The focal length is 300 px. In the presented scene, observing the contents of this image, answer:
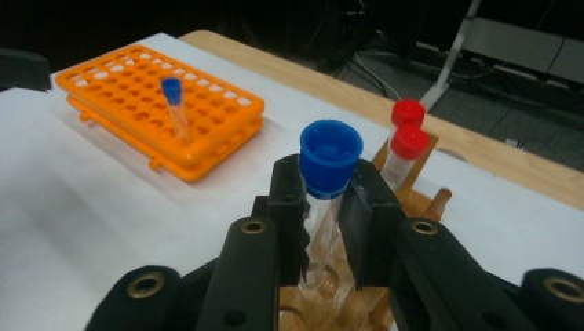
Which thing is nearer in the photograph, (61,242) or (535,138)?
(61,242)

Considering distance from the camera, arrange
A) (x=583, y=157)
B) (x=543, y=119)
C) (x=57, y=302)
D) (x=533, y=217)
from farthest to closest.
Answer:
(x=543, y=119) → (x=583, y=157) → (x=533, y=217) → (x=57, y=302)

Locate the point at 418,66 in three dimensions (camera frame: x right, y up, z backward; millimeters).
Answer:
(774, 600, -1823)

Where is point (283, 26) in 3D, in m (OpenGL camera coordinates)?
(-0.043, 0.704, -1.523)

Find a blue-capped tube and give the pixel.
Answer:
(329,162)

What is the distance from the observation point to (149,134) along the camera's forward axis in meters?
0.298

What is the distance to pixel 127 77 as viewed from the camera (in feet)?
1.210

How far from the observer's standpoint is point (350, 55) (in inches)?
73.43

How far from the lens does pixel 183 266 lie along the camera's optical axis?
0.831ft

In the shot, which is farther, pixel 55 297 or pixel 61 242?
pixel 61 242

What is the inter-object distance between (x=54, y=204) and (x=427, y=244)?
34.7 centimetres

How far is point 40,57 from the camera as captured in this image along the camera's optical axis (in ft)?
0.696

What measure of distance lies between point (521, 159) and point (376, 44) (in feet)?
6.041

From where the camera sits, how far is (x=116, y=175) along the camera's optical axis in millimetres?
320

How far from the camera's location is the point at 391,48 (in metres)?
1.938

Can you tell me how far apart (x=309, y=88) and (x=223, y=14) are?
126.1 centimetres

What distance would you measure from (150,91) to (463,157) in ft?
1.307

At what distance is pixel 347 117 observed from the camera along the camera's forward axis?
40.5cm
